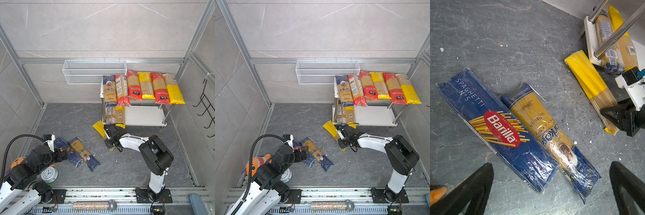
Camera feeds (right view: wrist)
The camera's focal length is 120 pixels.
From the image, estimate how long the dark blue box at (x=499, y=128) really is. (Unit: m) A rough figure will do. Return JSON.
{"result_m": 0.26}
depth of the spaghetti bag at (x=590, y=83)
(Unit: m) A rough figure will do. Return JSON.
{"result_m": 0.38}
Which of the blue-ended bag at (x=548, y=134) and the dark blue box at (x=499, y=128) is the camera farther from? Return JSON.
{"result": "blue-ended bag"}
